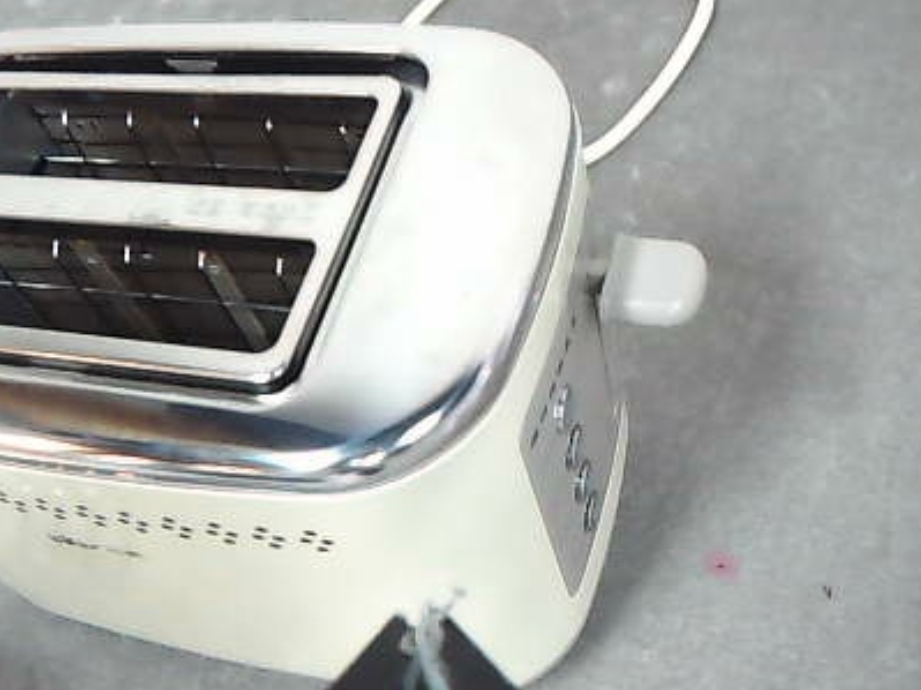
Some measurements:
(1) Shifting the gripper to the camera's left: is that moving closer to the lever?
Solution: no
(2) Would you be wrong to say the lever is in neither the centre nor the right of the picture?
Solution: yes
